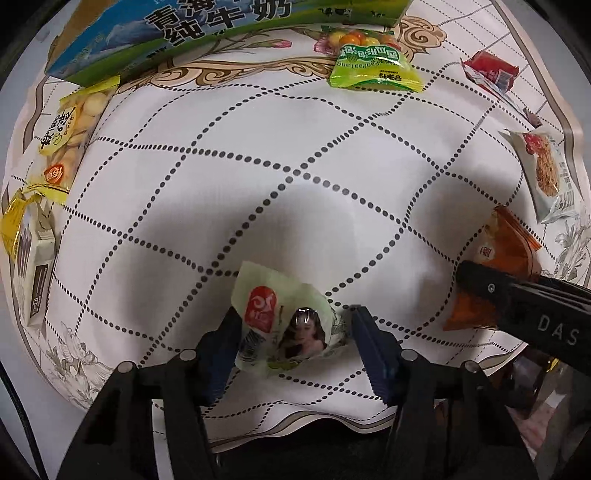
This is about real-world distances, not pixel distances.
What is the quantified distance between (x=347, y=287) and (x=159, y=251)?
0.088 m

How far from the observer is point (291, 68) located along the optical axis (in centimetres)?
11.4

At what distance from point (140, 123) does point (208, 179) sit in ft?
0.249

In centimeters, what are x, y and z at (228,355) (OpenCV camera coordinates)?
(-2.7, 4.1, 7.9)

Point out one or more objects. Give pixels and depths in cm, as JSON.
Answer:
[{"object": "pale green packet", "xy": [284, 326], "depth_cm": 8.6}]

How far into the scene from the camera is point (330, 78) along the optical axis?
0.369 feet

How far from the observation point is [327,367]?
10.7 centimetres

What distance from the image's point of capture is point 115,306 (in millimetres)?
90

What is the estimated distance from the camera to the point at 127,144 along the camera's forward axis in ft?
0.318

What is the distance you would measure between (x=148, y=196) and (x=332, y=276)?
0.316 ft

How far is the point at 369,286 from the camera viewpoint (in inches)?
3.95

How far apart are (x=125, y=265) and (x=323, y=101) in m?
0.134

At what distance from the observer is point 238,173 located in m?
0.091

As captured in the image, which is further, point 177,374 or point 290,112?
point 290,112

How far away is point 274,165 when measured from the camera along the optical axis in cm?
9.1

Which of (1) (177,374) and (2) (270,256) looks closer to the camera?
(1) (177,374)

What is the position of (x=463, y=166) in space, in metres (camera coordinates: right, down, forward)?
(0.103, -0.052, 0.105)
